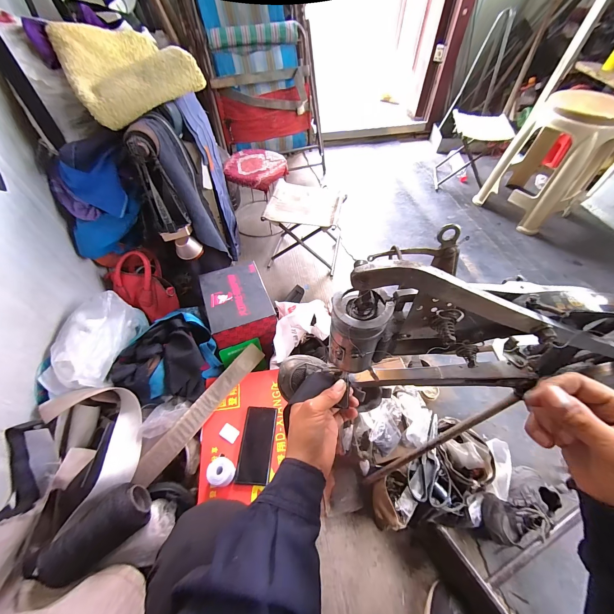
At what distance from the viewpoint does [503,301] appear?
255 mm

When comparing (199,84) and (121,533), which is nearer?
(121,533)

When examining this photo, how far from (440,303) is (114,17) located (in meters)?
1.001

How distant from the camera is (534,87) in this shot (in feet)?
4.599

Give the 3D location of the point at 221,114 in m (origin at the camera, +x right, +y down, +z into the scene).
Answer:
(-0.362, -0.815, 1.188)

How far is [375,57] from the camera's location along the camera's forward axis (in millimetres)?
1959

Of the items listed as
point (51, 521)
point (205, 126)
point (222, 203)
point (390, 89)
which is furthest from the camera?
point (390, 89)

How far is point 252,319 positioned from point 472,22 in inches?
66.35

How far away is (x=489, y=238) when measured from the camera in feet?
4.011

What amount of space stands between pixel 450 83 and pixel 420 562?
195.5 centimetres

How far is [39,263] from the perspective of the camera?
65.8 cm

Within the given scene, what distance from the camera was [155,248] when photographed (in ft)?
2.935

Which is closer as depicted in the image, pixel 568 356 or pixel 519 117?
pixel 568 356

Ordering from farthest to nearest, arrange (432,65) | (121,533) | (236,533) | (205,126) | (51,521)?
(432,65), (205,126), (51,521), (121,533), (236,533)

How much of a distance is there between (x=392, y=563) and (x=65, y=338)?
87.4 centimetres

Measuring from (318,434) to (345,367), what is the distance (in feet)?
0.287

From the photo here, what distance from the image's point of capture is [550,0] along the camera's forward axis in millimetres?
1193

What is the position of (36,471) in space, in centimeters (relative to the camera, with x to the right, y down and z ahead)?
(-52.5, 32.0, 54.4)

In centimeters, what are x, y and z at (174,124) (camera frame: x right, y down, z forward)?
(-31.2, -43.0, 66.1)

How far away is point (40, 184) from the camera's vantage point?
2.254ft

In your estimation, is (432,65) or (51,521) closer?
(51,521)

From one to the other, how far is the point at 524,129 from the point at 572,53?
1.532ft

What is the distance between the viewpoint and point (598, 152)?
104.2 centimetres
